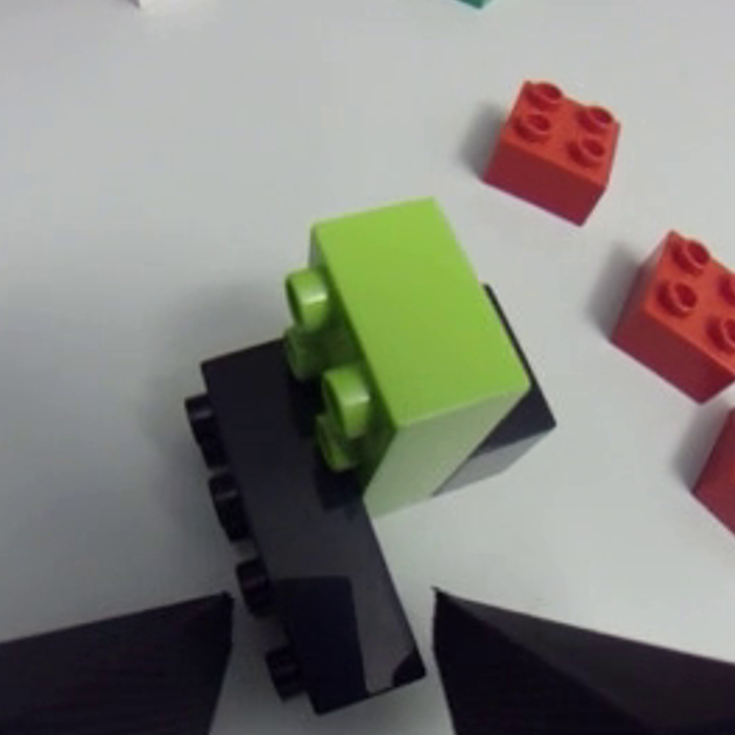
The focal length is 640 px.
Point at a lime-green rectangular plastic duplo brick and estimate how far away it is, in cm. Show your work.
Pixel: (395, 336)
Endpoints: (322, 385), (490, 301)
Span in the image = sqrt((490 - 322)^2 + (385 - 301)^2) = 188 px
Physical span: about 2.4 cm
Depth = focal length * physical span / span in the image = 640 * 2.4 / 188 = 8.2 cm
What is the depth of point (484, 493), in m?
0.14
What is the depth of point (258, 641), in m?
0.13
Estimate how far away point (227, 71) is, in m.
0.17
